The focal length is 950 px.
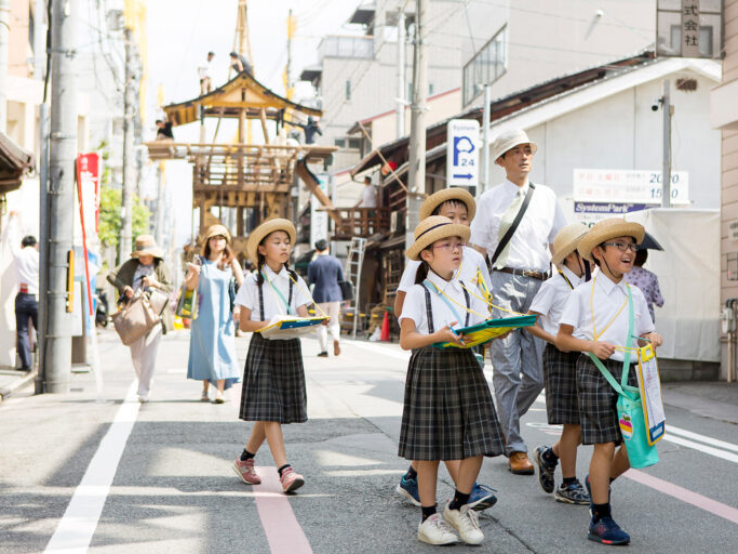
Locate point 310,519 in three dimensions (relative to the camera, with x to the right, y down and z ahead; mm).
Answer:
(-312, 1299, 5114)

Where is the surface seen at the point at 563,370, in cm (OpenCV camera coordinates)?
(114, 55, 558)

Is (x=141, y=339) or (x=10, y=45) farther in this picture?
(x=10, y=45)

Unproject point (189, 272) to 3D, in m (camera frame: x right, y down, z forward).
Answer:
(-1.85, -0.05, 9.85)

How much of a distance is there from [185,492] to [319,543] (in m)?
1.48

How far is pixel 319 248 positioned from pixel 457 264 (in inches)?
481

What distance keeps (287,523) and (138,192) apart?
30914 mm

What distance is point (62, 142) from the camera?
11.8m

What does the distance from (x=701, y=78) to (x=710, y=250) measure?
11.8m

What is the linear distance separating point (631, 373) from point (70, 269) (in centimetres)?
859

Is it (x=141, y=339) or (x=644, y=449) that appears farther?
(x=141, y=339)

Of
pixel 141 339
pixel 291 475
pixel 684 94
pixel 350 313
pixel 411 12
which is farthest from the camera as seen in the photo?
pixel 411 12

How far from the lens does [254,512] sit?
5.30 meters

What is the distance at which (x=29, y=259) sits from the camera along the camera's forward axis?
1360 centimetres

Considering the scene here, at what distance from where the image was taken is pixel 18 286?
14.1 metres

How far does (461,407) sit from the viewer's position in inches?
183

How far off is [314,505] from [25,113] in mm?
17518

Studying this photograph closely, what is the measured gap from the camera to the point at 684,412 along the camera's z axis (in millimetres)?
9903

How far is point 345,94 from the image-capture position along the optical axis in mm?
52084

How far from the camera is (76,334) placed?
1345 centimetres

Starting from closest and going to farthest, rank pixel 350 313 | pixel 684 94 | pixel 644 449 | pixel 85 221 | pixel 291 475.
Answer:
1. pixel 644 449
2. pixel 291 475
3. pixel 85 221
4. pixel 684 94
5. pixel 350 313

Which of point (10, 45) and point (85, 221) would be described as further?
point (10, 45)

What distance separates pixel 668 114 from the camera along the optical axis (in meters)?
18.1
